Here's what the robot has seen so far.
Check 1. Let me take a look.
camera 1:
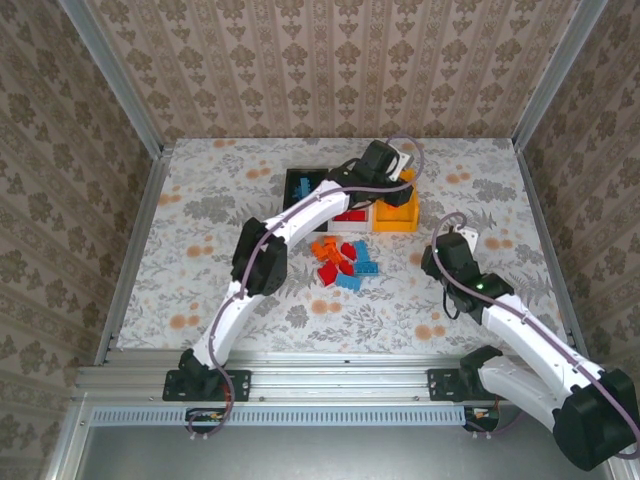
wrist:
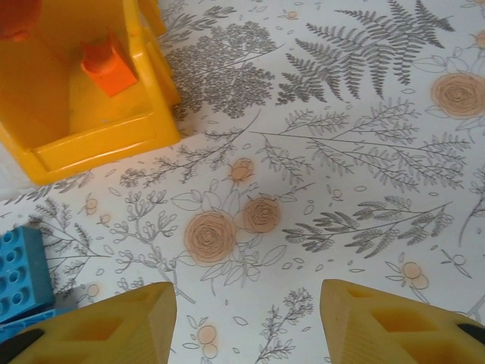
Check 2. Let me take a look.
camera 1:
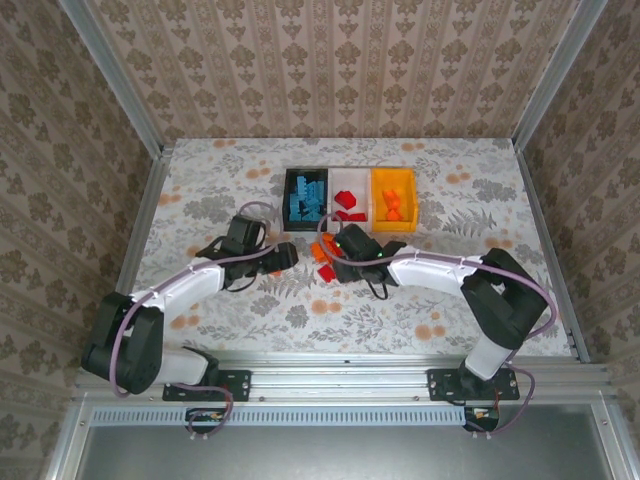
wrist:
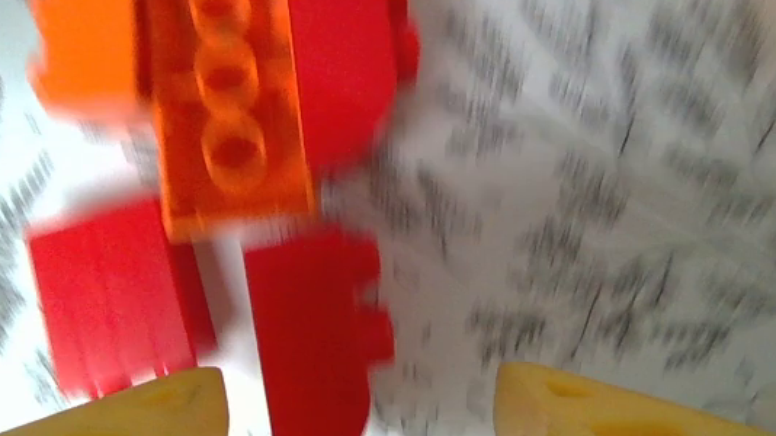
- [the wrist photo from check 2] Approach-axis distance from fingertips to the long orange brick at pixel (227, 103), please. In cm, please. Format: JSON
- {"result_cm": 4.3}
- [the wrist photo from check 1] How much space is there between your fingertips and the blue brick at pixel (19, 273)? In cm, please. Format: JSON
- {"result_cm": 20.2}
